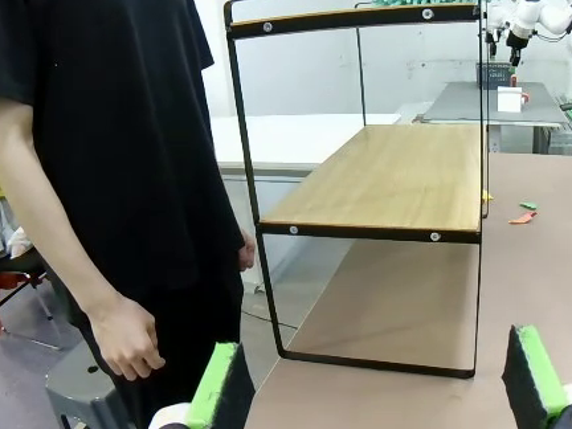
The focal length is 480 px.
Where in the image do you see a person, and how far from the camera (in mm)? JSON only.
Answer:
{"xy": [89, 77], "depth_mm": 564}

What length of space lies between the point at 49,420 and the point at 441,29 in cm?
332.4

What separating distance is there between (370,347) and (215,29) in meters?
1.755

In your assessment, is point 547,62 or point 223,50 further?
point 547,62

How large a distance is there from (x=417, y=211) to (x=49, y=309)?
7.449ft

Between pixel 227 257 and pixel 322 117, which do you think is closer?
pixel 227 257

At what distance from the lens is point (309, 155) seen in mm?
1230

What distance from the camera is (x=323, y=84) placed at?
3001 mm

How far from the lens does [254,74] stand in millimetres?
2191

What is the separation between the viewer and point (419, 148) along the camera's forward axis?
606 mm

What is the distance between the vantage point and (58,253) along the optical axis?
1.849 feet

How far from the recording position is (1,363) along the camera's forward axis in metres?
1.803

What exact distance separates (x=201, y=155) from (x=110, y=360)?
0.334 meters

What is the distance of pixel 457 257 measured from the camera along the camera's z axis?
2.109 feet

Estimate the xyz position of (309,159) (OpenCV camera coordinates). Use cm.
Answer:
(5.7, -13.7, 119.5)

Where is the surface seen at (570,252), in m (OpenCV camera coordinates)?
(0.408, 0.057, 0.607)

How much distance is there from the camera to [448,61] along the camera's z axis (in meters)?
3.235

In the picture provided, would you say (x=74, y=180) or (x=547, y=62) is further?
(x=547, y=62)
